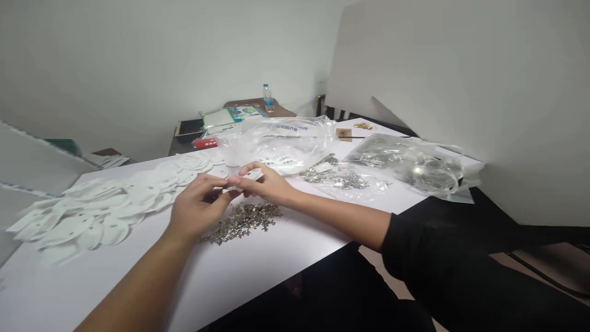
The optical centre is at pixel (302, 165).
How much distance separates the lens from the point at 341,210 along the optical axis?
243 millimetres

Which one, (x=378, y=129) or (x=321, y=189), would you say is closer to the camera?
(x=321, y=189)

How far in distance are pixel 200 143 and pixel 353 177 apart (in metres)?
0.666

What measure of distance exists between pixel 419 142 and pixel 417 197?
0.252 meters

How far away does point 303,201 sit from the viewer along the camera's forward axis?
24.2cm

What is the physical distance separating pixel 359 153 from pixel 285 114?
770 millimetres

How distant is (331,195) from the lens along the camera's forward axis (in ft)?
1.266

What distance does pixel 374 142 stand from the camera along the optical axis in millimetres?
501

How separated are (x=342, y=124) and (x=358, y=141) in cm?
22.0

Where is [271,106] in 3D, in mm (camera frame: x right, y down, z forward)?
(-227, -567, 1050)

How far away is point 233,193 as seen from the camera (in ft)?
0.809

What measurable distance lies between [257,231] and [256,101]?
52.60 inches

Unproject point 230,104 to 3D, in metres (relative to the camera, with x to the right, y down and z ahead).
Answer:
(-0.573, -0.640, 1.142)

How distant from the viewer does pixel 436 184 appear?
0.396 metres

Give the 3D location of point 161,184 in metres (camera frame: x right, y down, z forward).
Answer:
(-0.361, 0.065, 0.369)

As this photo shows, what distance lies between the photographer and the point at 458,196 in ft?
1.221

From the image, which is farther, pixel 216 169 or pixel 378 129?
pixel 378 129

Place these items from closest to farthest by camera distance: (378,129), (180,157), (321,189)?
1. (321,189)
2. (180,157)
3. (378,129)

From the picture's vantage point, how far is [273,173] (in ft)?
0.850

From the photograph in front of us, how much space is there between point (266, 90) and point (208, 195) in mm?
1048

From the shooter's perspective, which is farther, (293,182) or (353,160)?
(353,160)

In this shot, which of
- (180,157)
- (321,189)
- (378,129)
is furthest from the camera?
(378,129)

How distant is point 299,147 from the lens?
1.915ft
